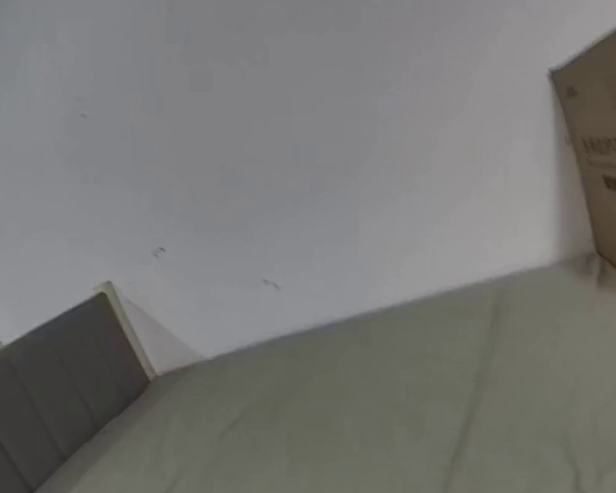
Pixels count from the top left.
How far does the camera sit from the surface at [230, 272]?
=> 1.33 m.
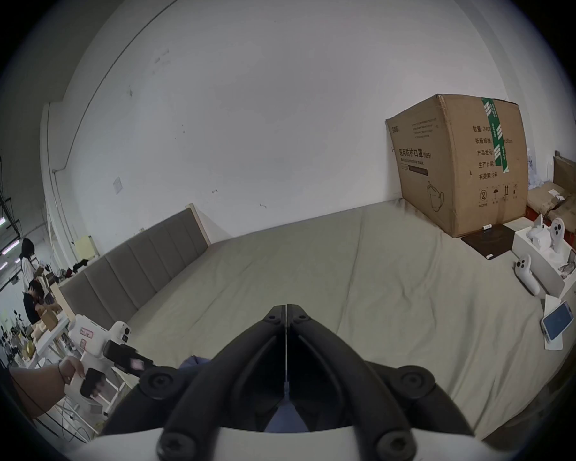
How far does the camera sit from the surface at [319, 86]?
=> 0.87 m.
